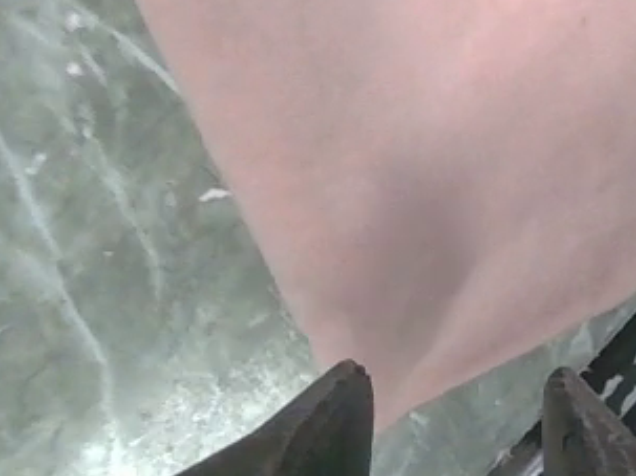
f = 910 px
For this image, is the point at (542, 116) less than 26 cm away from the camera?
=> yep
Report the point-to-point distance between the point at (542, 116) and the point at (229, 305).
=> Around 7.6 cm, point to point.
Could you tell me how far apart the point at (527, 149) and the point at (89, 133) really are?
=> Around 8.7 cm.
Estimate the distance between the camera and the point at (93, 183).
=> I'd estimate 17.6 cm.
From this vantage point, how far off is the point at (139, 378)?
=> About 18.5 cm from the camera.
Quick check: how far is the point at (70, 338) from the point at (93, 183)?
=> roughly 3.0 cm
How far does the camera sit from the point at (229, 305)?
=> The point at (229, 305) sits about 18.6 cm away.
